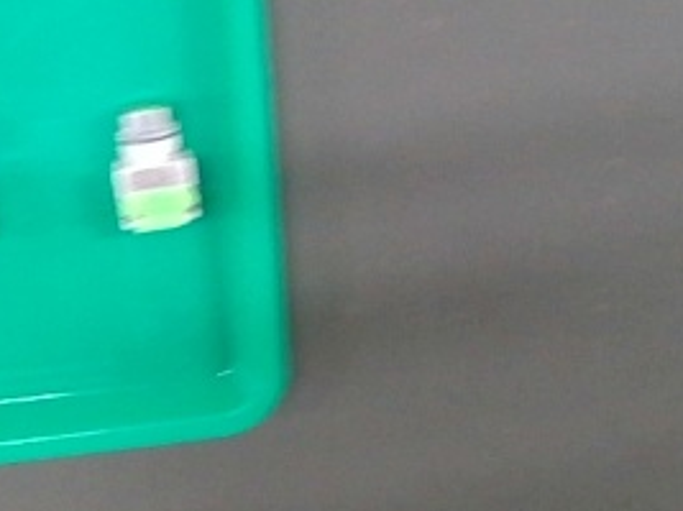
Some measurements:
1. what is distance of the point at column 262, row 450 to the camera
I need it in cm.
58.6 cm
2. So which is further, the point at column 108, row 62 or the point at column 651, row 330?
the point at column 651, row 330
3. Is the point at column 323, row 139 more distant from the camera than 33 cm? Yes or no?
yes
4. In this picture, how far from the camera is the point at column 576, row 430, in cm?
62.8 cm
